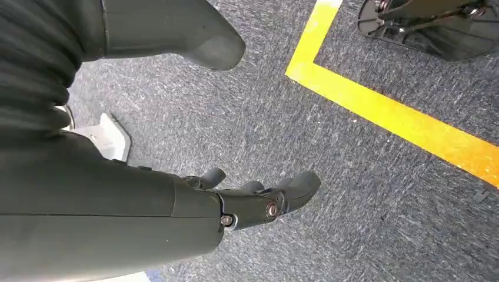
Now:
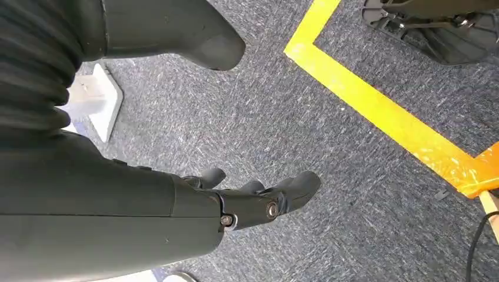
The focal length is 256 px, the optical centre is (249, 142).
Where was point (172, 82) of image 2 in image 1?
[178, 120]
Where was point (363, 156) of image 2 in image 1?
[386, 166]
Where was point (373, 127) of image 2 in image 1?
[391, 135]
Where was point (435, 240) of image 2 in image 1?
[485, 247]
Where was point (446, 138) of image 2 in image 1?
[472, 135]
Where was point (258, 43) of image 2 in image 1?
[259, 70]
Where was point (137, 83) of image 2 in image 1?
[144, 126]
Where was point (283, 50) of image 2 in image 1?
[285, 73]
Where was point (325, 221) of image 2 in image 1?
[357, 242]
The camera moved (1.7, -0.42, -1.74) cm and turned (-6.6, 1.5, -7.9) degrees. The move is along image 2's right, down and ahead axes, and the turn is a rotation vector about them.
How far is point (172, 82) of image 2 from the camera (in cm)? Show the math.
Match in image 1: (178, 120)
Lens distortion: small
With the camera's turn undone = (178, 120) rotated by (6.6, -1.5, 7.9) degrees = (175, 79)
Parallax in x = 175 - 172 = 3 px, too small to triangulate
Depth ≈ 93.0 cm
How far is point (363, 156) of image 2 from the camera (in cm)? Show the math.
Match in image 1: (386, 166)
Lens distortion: small
With the camera's turn undone = (386, 166) rotated by (6.6, -1.5, 7.9) degrees = (374, 154)
Parallax in x = 374 - 363 = 11 px
Pixels from centre = 374 - 249 = 125 px
Depth = (focal length · move right - pixels from centre · move ahead) / parallax = (256 · 1.7 - 125 · (-1.74)) / 11 = (435.2 - (-217.5)) / 11 = 652.7 / 11 = 59.3 cm
